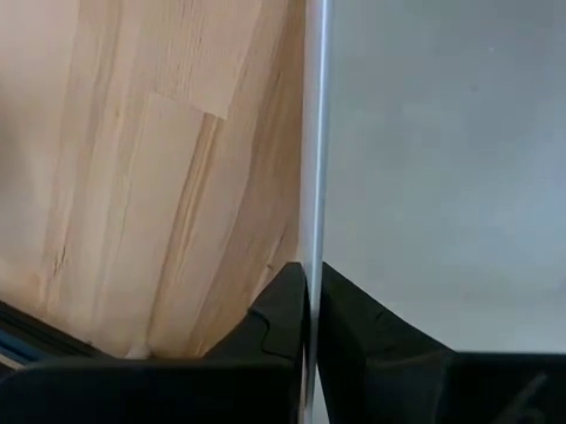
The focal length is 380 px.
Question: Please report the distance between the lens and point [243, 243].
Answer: 203 mm

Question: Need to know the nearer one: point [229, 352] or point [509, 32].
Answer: Point [229, 352]

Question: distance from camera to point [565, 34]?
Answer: 147 mm

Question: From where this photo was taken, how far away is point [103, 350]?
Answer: 247 mm

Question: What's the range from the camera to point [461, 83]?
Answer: 159 mm

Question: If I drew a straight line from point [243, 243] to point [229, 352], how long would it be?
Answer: 145 mm

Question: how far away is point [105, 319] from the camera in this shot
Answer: 239 mm

